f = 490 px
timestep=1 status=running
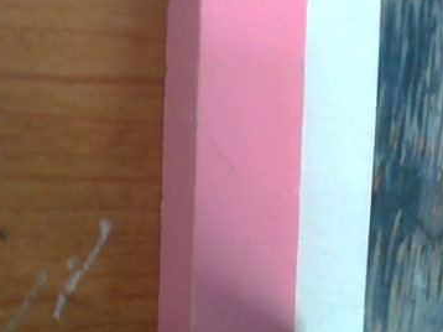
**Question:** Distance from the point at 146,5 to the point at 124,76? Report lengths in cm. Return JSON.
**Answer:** {"value_cm": 1.4}

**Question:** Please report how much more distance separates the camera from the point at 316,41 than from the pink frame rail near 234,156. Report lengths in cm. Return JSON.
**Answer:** {"value_cm": 2.4}

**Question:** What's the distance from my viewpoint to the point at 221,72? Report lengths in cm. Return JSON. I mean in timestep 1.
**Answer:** {"value_cm": 8.0}

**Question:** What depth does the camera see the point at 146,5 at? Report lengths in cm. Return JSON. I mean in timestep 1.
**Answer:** {"value_cm": 9.6}

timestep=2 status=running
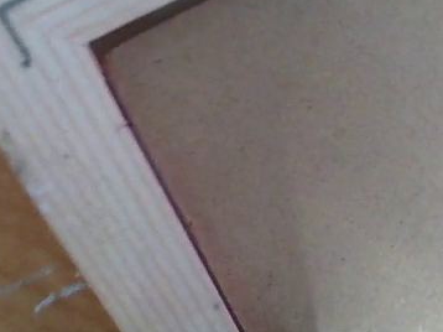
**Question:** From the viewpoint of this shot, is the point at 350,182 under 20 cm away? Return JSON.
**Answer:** {"value": true}

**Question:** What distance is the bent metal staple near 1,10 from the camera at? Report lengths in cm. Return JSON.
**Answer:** {"value_cm": 6.4}

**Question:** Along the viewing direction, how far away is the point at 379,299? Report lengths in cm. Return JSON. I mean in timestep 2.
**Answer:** {"value_cm": 9.9}

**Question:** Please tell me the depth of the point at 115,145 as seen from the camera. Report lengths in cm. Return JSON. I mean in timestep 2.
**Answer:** {"value_cm": 7.1}

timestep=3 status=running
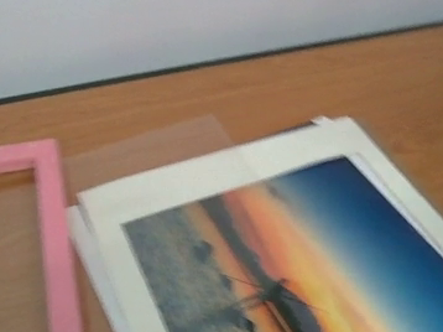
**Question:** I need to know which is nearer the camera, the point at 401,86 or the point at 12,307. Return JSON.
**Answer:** {"value": "point at 12,307"}

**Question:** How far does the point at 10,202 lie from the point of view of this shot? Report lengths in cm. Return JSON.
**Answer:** {"value_cm": 43.0}

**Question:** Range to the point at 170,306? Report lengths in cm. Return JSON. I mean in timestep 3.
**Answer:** {"value_cm": 37.2}

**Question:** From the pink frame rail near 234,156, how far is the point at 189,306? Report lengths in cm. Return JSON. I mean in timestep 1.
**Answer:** {"value_cm": 2.6}

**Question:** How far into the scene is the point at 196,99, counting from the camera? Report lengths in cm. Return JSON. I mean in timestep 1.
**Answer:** {"value_cm": 7.9}

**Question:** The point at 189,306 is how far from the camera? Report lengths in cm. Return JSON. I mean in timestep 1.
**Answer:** {"value_cm": 7.7}

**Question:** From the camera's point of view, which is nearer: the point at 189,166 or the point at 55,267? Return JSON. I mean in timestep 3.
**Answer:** {"value": "point at 55,267"}

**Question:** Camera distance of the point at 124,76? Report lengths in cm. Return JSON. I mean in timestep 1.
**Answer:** {"value_cm": 9.4}

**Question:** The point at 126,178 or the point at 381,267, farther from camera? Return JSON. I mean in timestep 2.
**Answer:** {"value": "point at 381,267"}

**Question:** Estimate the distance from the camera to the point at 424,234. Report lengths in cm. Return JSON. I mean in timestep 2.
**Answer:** {"value_cm": 9.9}

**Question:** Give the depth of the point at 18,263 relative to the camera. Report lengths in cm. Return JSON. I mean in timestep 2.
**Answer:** {"value_cm": 8.2}

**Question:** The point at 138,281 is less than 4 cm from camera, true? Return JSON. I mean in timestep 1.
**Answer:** {"value": false}

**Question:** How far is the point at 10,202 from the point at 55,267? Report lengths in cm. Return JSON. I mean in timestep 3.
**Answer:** {"value_cm": 9.8}

